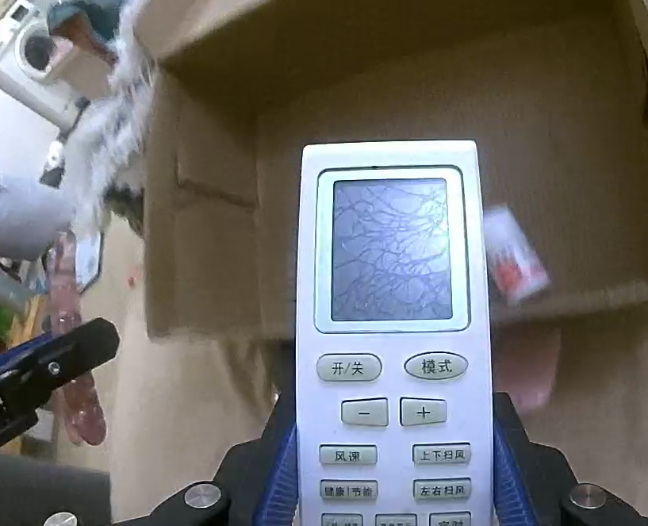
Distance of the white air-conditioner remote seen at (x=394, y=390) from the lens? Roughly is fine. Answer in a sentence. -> It's about 103 millimeters away.
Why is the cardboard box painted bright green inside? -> It isn't green; the inside of the box is plain brown cardboard.
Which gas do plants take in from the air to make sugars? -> Carbon dioxide
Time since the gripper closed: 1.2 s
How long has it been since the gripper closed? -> 1.2 s
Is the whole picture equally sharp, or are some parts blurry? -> The handheld device in the middle is fairly sharp, while parts of the background look softer.
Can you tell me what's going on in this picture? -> A gripper with black and blue fingers holds a white remote control with Chinese-labelled buttons in front of an open cardboard box, with assorted clutter off to the left.
